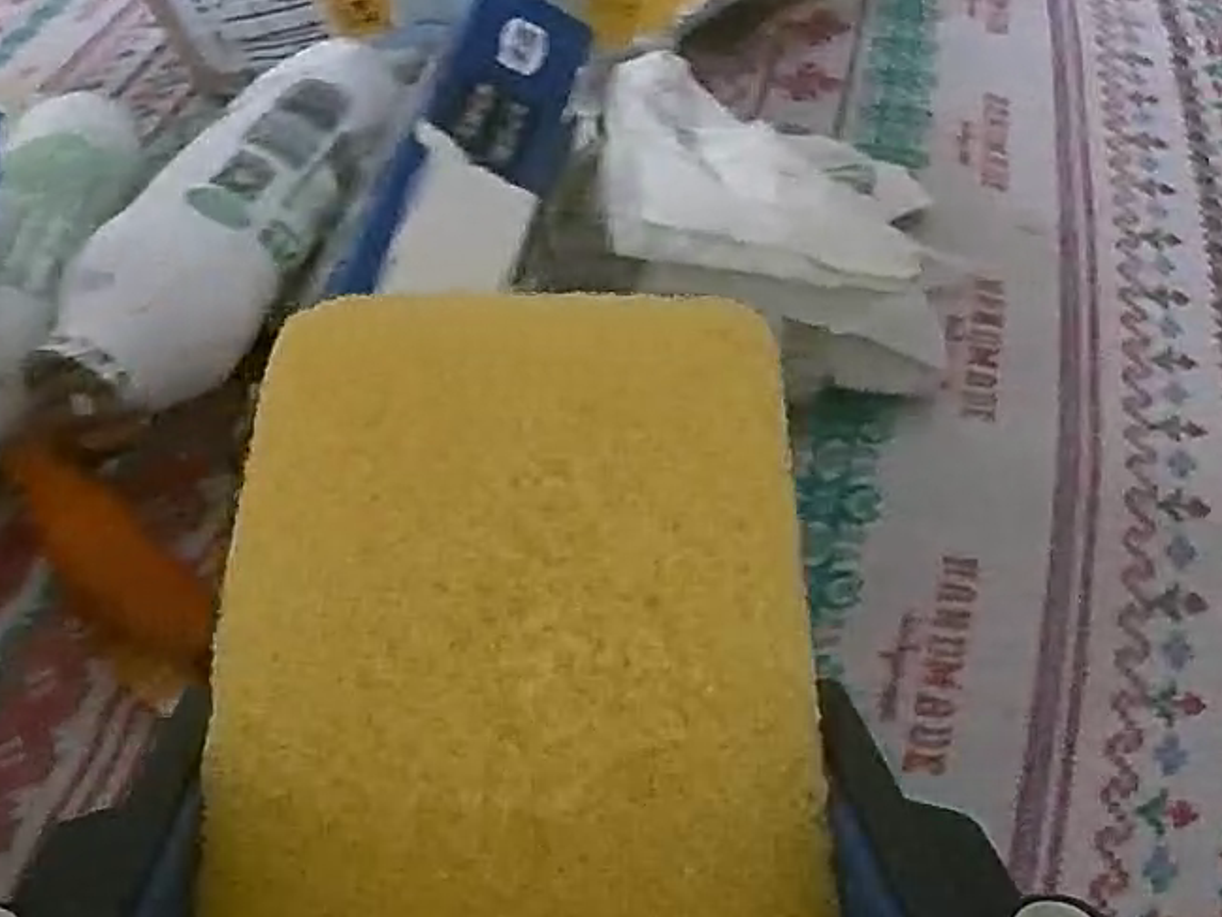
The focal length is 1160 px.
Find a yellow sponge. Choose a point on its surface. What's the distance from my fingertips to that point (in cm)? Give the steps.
Where the fingertips would meet: pixel (529, 732), depth ≈ 12.9 cm
Yellow sponge: pixel (513, 691), depth ≈ 10.3 cm
Forward = object depth - fingertip depth = 10.3 - 12.9 = -2.6 cm
Right of the fingertips ≈ -0.2 cm
Down from the fingertips ≈ -1.1 cm
Distance = sqrt(forward^2 + right^2 + down^2) = sqrt((-2.6)^2 + (-0.2)^2 + (-1.1)^2) = 2.8 cm
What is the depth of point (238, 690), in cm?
10.4
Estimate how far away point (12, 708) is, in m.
0.191
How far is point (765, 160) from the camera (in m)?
0.188
